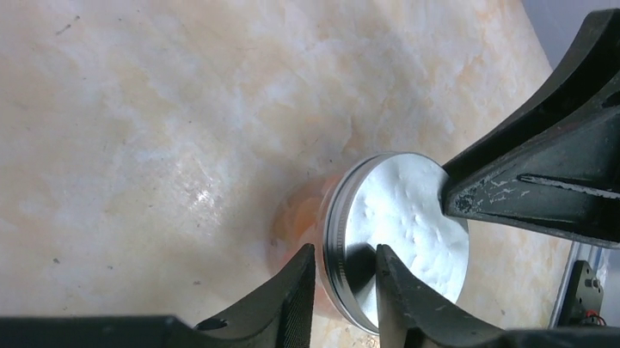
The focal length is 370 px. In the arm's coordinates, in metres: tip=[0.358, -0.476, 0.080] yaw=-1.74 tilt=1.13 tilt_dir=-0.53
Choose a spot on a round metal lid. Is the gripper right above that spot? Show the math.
Round metal lid: pixel (385, 212)
Where the gripper would land: (345, 254)
Error right in the image ≈ 0.016 m
Error up in the image ≈ 0.017 m
Image right, in the arm's axes = (cos(yaw), sin(yaw)) = (cos(-1.74), sin(-1.74)) = (-0.168, -0.986)
Image up, in the arm's axes = (-sin(yaw), cos(yaw)) = (0.986, -0.168)
Move = error right × image right + error up × image up = 0.016 × (-0.168, -0.986) + 0.017 × (0.986, -0.168) = (0.014, -0.019) m
Target = tip + move = (0.358, -0.476) + (0.014, -0.019) = (0.372, -0.495) m
Length of the move = √(0.014² + (-0.019)²) = 0.024 m
Lined up (within 0.02 m)? 0.024 ≥ 0.02, so no
